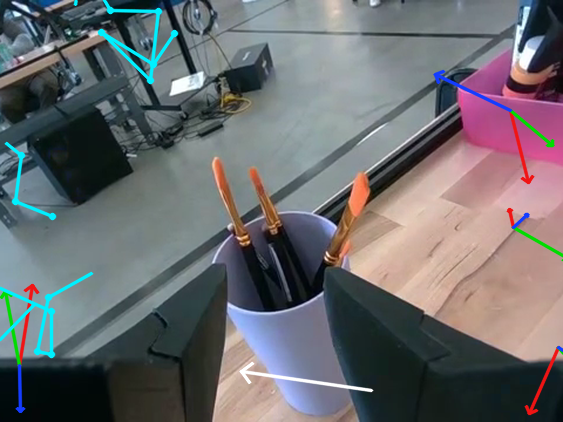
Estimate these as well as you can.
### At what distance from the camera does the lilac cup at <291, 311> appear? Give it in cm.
18.3

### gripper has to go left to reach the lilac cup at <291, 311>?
No.

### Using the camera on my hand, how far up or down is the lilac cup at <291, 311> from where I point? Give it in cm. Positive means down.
5.1

